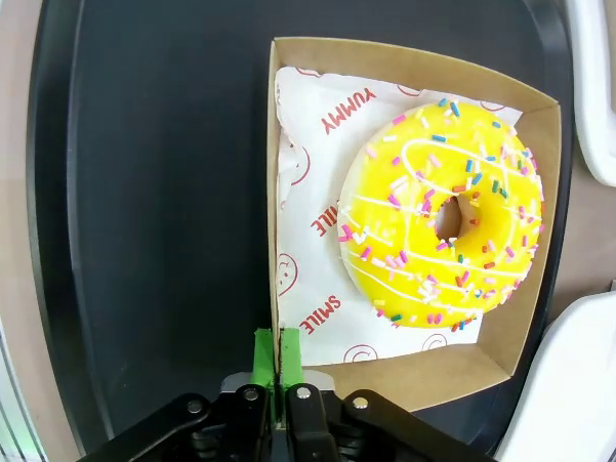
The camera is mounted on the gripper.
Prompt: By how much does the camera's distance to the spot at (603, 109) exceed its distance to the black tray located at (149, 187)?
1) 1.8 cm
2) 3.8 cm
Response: 2) 3.8 cm

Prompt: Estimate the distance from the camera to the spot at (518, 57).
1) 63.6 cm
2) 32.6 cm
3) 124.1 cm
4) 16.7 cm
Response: 4) 16.7 cm

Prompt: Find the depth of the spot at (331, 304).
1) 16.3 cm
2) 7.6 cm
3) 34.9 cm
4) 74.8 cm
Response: 1) 16.3 cm

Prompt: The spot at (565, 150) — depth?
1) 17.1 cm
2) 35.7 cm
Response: 1) 17.1 cm

